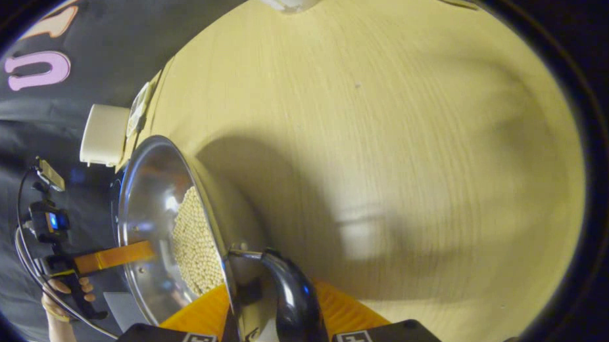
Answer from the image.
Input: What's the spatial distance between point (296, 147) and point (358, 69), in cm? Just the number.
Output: 9.4
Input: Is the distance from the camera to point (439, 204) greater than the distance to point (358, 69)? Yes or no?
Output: No
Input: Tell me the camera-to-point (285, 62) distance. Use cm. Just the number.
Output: 19.4
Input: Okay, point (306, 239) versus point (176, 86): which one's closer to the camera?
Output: point (306, 239)
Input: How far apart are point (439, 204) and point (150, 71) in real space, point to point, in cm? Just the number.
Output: 70.2
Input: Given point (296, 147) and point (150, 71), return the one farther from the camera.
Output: point (150, 71)
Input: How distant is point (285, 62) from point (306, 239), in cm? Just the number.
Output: 19.4
